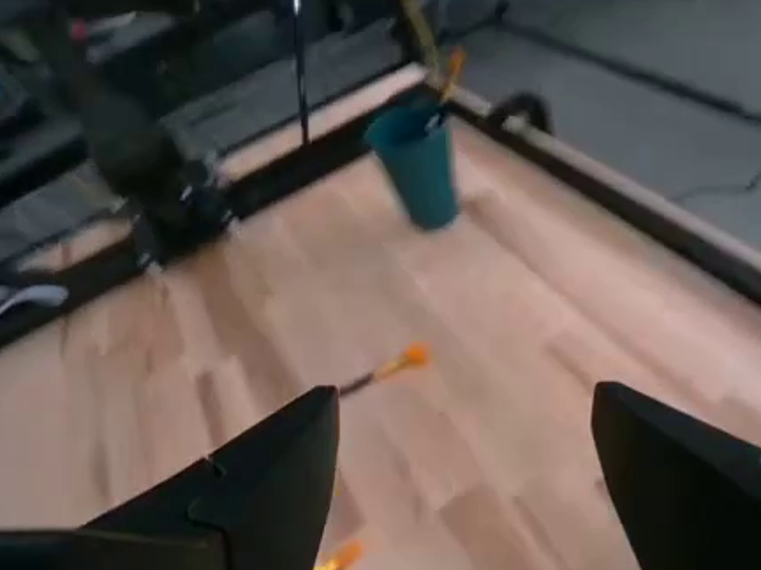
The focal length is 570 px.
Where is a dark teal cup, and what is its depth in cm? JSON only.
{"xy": [413, 155], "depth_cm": 51.5}
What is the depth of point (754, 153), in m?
1.846
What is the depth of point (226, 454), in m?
0.075
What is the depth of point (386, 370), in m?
0.475
